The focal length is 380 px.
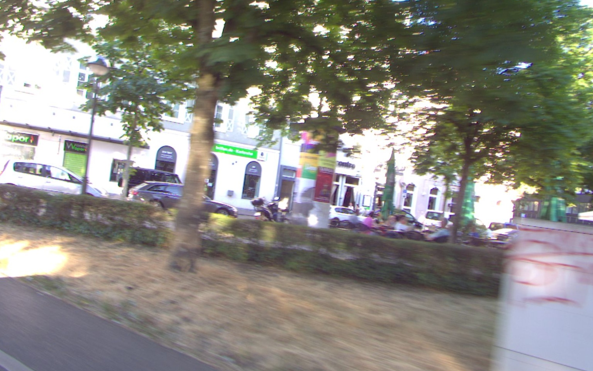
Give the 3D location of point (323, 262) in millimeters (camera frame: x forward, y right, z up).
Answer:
(6724, 477, -1305)

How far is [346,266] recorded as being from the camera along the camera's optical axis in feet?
22.0

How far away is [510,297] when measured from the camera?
672 centimetres

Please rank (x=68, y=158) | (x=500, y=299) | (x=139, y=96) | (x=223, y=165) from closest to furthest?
1. (x=500, y=299)
2. (x=139, y=96)
3. (x=68, y=158)
4. (x=223, y=165)

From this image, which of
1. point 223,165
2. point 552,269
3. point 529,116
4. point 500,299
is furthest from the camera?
point 223,165

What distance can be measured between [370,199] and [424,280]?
87.2 ft

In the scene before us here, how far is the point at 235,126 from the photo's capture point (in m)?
27.5

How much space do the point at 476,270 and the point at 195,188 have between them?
205 inches

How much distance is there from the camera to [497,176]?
13484 mm

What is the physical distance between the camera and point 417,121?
1215 cm

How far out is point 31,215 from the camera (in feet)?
26.5

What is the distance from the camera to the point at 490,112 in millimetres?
4767

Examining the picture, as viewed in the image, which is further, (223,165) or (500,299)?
(223,165)

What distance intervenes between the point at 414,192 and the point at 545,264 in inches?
1320

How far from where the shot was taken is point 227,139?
27279 mm

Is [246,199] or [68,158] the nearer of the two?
[68,158]

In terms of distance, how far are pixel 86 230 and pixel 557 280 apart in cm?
789

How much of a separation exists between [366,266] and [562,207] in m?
11.4

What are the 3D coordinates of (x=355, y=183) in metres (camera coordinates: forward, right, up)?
(33.43, 5.14, 0.15)

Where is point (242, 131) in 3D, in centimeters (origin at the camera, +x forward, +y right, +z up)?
(2776, -394, 374)

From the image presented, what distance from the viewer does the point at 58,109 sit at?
2262cm

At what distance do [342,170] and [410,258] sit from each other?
2504 cm
